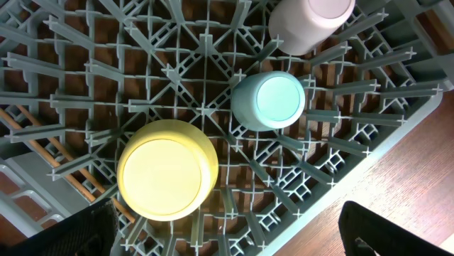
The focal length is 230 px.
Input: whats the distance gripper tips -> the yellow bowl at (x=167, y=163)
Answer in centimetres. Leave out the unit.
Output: 15.5
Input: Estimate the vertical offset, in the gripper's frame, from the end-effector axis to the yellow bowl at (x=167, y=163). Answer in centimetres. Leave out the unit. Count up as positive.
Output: -6.2
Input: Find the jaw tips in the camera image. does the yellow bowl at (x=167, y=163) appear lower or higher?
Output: higher
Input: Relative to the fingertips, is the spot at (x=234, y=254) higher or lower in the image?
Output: lower
